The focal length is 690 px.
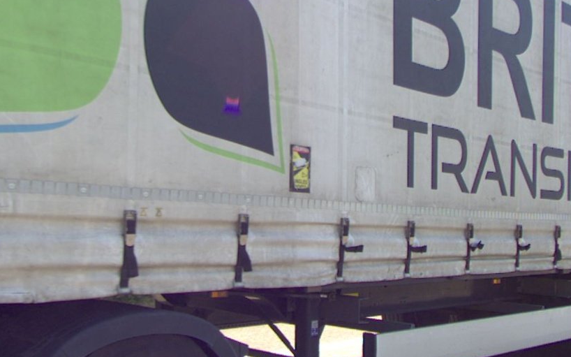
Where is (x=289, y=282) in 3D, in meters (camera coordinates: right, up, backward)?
(0.02, -0.56, -3.82)

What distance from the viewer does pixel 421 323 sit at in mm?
8455

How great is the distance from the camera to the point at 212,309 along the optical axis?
6191 mm

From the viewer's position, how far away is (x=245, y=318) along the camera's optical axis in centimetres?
684

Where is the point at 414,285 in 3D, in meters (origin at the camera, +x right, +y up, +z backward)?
(0.99, -0.81, -5.48)

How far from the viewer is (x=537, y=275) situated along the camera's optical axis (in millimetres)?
7217

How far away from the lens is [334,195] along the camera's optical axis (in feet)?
13.1

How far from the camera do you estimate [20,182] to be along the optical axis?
2.56 metres

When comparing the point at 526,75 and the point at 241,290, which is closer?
the point at 241,290

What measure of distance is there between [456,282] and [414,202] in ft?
5.76

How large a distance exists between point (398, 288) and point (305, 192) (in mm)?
1900

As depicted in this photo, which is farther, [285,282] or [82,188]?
[285,282]

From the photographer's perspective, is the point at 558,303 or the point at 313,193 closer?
the point at 313,193

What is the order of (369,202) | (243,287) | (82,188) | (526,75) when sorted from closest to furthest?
(82,188), (243,287), (369,202), (526,75)

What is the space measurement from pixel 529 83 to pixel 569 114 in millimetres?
647

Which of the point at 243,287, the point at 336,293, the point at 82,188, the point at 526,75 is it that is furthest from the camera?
the point at 526,75

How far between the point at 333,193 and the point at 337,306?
1136mm

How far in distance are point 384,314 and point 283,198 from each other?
2.16m

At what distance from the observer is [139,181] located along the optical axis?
2.99 metres

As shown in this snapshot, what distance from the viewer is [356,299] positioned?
4586 millimetres

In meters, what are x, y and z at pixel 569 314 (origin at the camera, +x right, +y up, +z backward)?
(2.55, -1.19, -6.50)

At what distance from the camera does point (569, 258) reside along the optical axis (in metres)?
6.34

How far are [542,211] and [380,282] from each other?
2.07 meters
